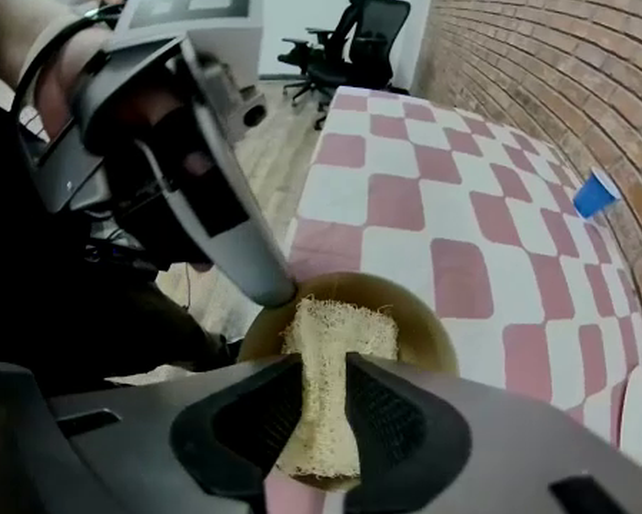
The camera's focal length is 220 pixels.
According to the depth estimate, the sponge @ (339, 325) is 5.0 inches from the camera.
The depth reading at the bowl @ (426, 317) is 5.2 inches.
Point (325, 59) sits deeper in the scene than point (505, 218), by 50.7 inches.
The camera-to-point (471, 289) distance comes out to 7.3 inches.
